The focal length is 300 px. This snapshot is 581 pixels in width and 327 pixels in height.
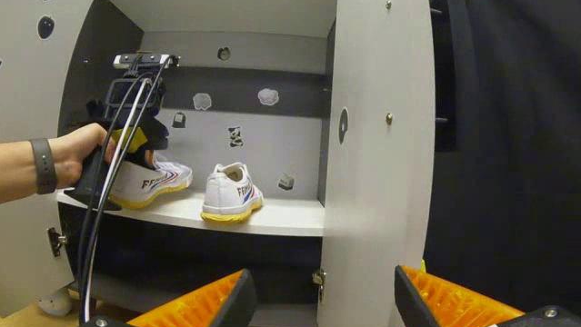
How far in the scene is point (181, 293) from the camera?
0.46 metres

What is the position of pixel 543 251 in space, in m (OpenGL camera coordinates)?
(0.659, -0.298, -0.523)

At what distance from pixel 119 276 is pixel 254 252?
0.32 m

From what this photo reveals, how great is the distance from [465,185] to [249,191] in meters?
0.69

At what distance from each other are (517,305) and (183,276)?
2.899 feet

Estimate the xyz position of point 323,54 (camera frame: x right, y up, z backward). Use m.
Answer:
(0.080, 0.318, -0.691)

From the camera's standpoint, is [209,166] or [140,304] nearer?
[140,304]

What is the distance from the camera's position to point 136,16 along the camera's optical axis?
52.7 centimetres

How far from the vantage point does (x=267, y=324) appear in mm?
397

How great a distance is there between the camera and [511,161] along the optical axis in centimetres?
68.5

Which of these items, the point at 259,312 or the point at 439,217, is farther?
the point at 439,217

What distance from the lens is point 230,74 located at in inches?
26.91

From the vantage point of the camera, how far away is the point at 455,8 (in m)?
0.81

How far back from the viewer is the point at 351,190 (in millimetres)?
267

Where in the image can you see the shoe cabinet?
[232,6]

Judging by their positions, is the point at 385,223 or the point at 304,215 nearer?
the point at 385,223

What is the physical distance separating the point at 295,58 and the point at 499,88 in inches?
26.63

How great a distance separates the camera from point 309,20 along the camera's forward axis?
57.2 cm
